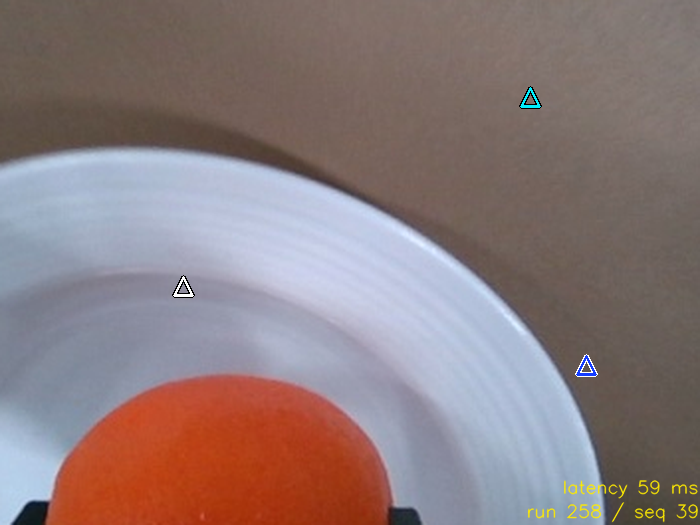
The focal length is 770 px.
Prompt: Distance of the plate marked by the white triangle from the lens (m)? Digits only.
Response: 0.192

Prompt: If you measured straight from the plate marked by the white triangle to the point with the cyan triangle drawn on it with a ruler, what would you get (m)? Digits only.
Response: 0.095

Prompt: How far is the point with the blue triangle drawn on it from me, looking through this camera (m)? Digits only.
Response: 0.208

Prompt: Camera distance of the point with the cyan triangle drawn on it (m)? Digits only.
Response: 0.184

